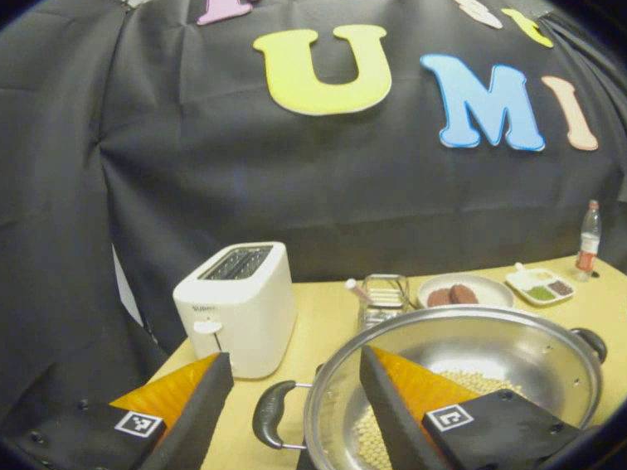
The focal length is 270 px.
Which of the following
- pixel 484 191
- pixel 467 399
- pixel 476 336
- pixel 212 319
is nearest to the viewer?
pixel 467 399

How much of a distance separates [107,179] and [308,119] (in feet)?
1.972

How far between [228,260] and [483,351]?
0.421 m

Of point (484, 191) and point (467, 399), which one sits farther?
point (484, 191)

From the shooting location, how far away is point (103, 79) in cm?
50.7

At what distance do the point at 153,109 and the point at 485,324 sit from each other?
89.3 cm

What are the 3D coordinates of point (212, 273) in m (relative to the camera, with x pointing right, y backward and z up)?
(-0.153, -0.378, -0.068)

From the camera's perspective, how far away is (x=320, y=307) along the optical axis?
583 millimetres

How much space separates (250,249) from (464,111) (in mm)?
677

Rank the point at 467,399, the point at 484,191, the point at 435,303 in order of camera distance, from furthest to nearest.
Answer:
1. the point at 484,191
2. the point at 435,303
3. the point at 467,399

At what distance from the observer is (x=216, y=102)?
1.878ft

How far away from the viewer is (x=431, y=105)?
1.828 ft

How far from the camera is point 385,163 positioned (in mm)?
609

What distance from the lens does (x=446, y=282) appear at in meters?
0.578

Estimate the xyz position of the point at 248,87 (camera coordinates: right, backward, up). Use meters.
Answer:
(-0.154, -0.563, 0.430)

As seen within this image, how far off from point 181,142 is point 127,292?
543 mm

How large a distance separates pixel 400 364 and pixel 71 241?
0.720m

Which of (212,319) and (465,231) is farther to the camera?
(465,231)

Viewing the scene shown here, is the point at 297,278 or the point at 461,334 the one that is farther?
the point at 297,278

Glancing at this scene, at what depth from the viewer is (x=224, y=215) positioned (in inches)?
25.93

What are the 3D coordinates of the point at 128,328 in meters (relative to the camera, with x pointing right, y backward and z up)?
(-0.521, -0.573, -0.305)

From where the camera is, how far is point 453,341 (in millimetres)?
260

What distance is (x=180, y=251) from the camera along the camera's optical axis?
2.249ft
